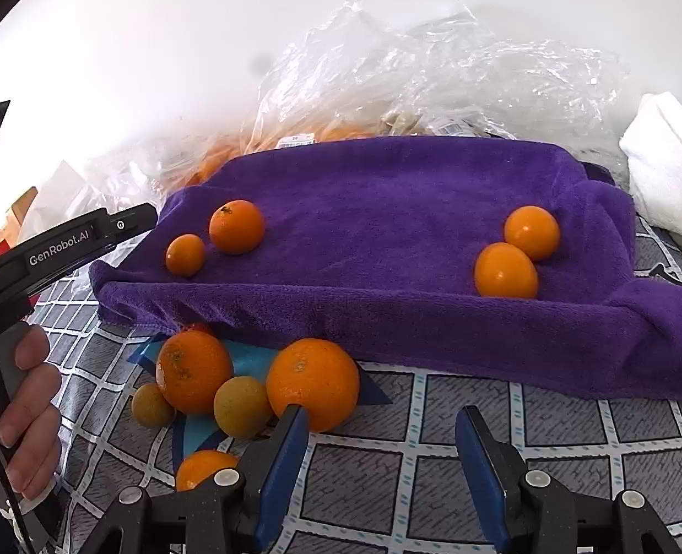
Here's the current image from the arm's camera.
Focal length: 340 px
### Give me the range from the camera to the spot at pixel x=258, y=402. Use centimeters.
13.5 centimetres

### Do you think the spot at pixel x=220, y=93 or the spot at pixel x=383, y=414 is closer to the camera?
The spot at pixel x=383, y=414

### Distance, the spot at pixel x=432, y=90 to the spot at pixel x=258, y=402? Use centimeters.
35.6 centimetres

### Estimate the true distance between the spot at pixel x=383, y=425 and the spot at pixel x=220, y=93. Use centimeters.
51.6 centimetres

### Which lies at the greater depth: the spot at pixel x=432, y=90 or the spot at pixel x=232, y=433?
The spot at pixel x=432, y=90

